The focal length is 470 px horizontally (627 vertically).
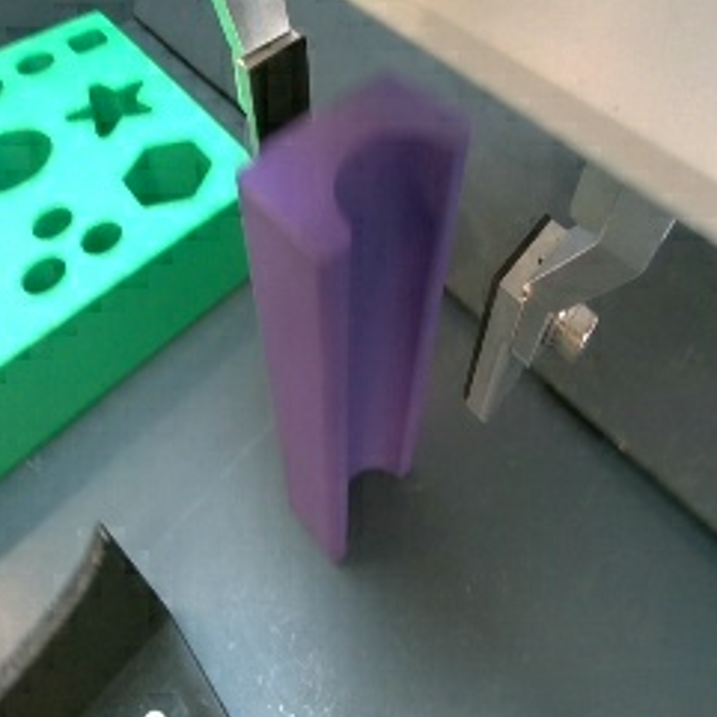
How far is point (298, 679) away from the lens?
19.9 cm

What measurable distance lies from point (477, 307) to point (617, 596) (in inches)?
5.40

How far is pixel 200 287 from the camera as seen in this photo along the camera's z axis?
280 millimetres

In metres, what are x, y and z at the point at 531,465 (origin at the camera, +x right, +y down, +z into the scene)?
(0.093, 0.043, 0.250)

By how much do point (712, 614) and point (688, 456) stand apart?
55 mm

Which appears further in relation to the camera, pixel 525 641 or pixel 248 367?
pixel 248 367

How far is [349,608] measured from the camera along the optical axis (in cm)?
21.4

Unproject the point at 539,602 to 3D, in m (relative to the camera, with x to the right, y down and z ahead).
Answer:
(0.085, 0.086, 0.217)

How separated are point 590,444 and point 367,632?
0.14m

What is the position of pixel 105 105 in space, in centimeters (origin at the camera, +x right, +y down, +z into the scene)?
(-18.1, -13.6, 32.9)

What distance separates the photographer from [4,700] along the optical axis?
14.6cm

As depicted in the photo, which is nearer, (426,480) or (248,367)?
(426,480)

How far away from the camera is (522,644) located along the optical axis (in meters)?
0.21

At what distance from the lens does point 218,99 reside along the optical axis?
406mm

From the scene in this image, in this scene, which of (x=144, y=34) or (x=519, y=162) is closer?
(x=519, y=162)

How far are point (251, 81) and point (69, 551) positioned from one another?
0.629 ft

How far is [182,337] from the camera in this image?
11.17 inches

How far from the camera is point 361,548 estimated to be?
0.23m

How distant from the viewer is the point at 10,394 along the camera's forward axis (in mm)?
220

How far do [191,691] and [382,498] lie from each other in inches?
4.22

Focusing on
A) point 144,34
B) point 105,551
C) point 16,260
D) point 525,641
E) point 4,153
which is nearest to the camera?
point 105,551

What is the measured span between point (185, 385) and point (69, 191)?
109 mm

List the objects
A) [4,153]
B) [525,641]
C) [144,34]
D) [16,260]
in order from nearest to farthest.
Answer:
[525,641] → [16,260] → [4,153] → [144,34]
